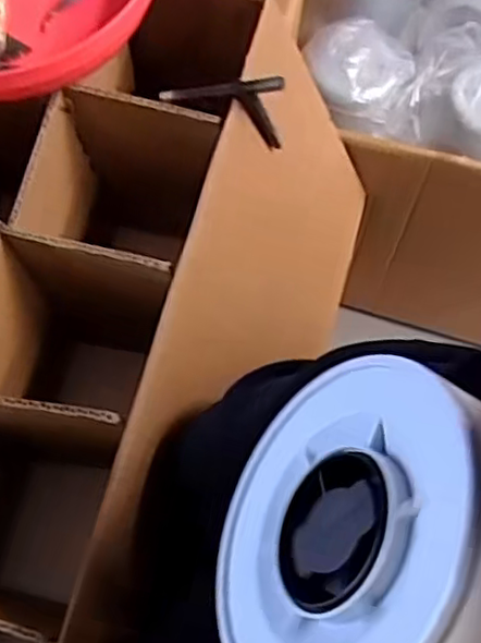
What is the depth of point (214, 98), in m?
0.48
